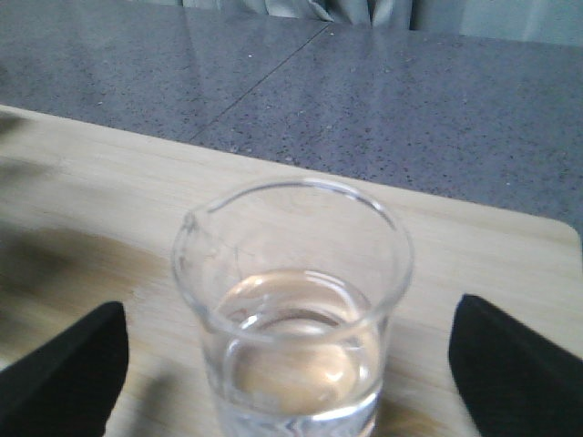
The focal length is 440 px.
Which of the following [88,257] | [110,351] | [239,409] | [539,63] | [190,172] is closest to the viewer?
[110,351]

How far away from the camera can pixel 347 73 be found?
38.2cm

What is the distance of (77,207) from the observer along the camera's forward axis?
0.204 m

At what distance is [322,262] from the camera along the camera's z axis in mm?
173

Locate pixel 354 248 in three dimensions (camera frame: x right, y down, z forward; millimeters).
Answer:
(24, 16, 179)

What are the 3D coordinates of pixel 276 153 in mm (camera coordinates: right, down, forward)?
(-12, -34, 277)

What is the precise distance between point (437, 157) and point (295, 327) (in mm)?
166

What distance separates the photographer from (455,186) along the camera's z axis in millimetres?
246

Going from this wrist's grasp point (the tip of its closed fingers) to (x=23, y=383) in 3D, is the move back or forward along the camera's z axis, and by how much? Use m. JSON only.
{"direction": "back", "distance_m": 0.041}

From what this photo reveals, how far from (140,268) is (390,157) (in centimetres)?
16.2

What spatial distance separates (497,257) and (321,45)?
0.325m

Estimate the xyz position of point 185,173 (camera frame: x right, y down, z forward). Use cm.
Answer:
(-5.5, -1.8, 22.4)

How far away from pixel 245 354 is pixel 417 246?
0.273ft

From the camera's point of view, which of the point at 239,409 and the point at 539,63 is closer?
the point at 239,409

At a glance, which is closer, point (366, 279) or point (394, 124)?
point (366, 279)

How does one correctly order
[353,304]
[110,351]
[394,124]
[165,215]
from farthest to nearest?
[394,124], [165,215], [353,304], [110,351]

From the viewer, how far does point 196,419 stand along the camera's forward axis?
12.4cm

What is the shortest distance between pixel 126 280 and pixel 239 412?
0.230ft

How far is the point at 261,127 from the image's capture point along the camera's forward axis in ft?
0.996

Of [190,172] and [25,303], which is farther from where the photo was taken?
[190,172]

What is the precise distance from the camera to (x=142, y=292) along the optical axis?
0.162m

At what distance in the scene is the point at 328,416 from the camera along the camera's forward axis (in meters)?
0.119

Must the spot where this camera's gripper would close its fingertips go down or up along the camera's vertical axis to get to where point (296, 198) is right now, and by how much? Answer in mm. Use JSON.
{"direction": "up", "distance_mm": 37}

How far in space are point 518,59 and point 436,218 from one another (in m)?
0.286

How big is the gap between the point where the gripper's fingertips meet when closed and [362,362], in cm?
2.8

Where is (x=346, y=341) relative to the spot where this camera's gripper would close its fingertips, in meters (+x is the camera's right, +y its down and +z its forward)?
(0.015, 0.010, 0.022)

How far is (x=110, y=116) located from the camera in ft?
1.041
